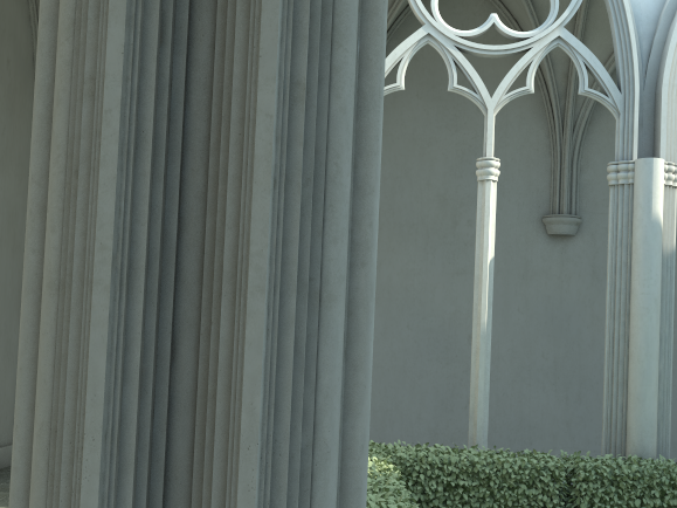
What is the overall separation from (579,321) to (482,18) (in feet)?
15.7

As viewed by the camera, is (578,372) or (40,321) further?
(578,372)

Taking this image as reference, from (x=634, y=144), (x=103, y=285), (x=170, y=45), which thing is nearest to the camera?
(x=103, y=285)

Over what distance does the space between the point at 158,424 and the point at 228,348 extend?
12.2 inches

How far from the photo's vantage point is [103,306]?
8.83 feet

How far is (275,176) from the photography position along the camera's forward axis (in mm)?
2751

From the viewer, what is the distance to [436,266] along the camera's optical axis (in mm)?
15712

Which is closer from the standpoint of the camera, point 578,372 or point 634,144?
point 634,144

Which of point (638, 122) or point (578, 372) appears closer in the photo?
point (638, 122)

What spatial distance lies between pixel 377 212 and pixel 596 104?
44.6ft

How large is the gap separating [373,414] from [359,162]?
1274 centimetres

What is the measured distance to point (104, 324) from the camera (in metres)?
2.69

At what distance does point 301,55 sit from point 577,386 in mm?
13435

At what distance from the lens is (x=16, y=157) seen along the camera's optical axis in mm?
14819

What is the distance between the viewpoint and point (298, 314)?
2.81 metres

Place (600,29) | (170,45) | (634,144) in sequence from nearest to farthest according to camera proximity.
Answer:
(170,45), (634,144), (600,29)

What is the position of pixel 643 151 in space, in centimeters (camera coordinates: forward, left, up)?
(1178, -333, 111)

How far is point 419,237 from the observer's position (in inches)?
620

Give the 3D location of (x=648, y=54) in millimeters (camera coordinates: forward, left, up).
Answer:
(11955, -3412, 2198)

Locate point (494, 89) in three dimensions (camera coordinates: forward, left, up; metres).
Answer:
(15.99, -2.32, 2.46)

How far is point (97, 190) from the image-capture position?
275cm

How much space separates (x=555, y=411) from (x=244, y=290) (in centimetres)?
1341

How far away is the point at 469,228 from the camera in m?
15.8
